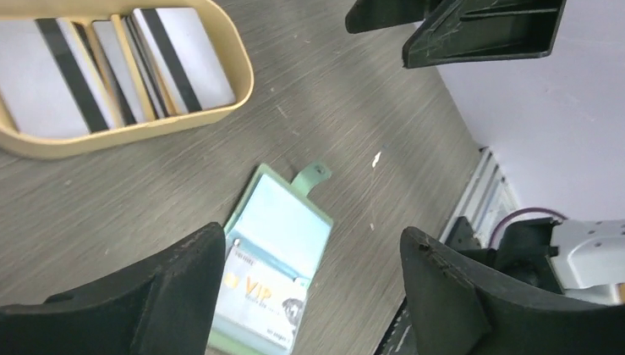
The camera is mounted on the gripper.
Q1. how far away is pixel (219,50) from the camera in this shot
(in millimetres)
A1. 320 millimetres

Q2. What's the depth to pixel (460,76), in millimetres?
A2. 651 millimetres

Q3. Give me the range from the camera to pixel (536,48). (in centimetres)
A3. 20.0 centimetres

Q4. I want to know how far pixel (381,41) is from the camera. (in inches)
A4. 21.6 inches

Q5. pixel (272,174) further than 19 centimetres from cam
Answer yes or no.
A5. Yes

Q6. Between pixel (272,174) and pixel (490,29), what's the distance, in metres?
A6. 0.216 metres

